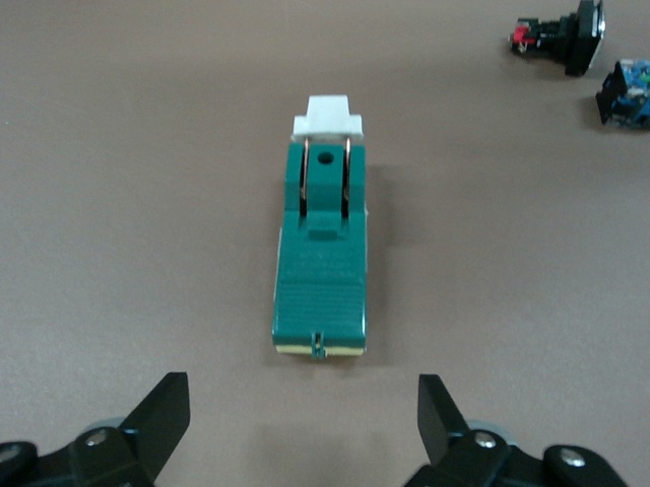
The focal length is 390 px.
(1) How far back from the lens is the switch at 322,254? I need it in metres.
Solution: Looks like 0.196 m.
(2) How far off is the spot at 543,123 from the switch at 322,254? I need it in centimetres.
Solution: About 20.5 cm apart.
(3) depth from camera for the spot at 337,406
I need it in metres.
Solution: The spot at 337,406 sits about 0.187 m away.
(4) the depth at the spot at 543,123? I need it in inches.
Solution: Roughly 11.2 in from the viewpoint.
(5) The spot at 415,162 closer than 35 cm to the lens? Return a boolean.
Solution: true
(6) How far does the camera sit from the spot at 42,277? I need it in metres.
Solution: I'd estimate 0.222 m.
